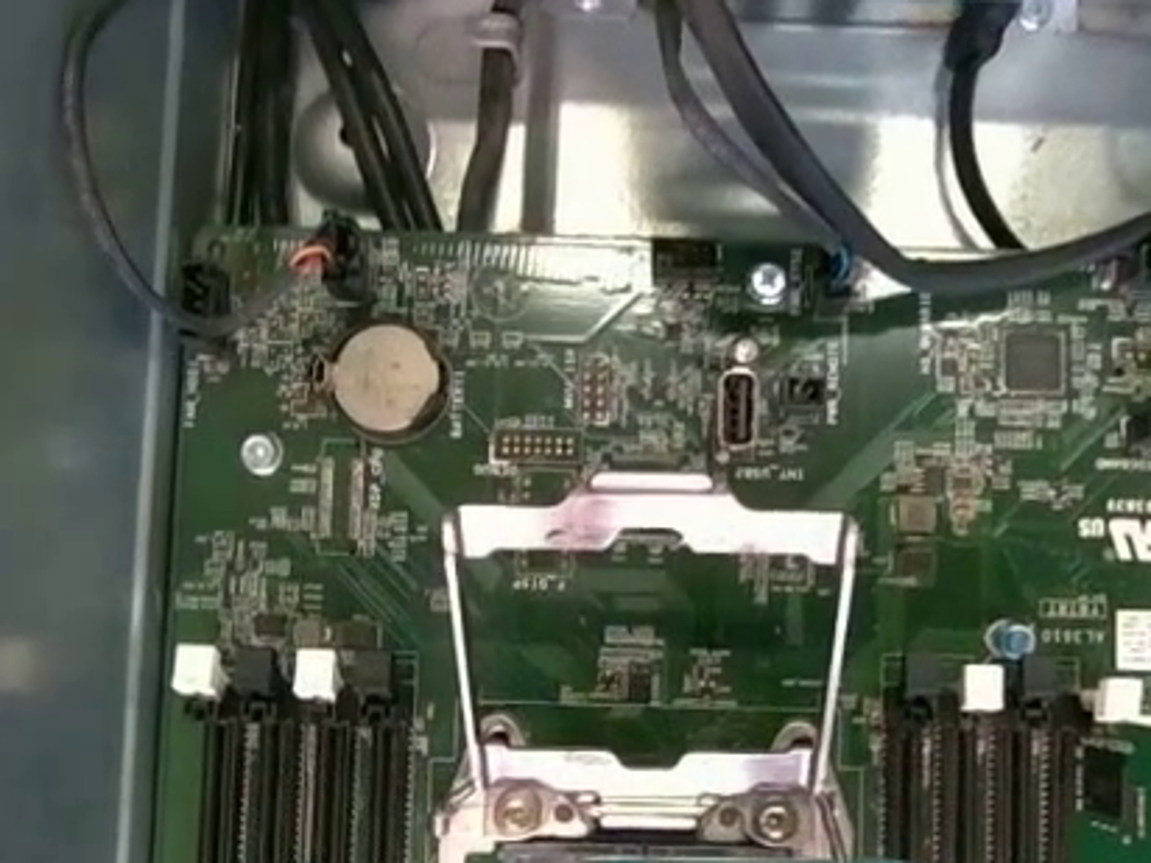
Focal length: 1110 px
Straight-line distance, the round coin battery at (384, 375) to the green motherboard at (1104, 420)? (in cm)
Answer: 13.6 centimetres.
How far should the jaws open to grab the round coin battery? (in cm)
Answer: 2.1 centimetres.
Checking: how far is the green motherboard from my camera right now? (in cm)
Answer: 21.2 centimetres.
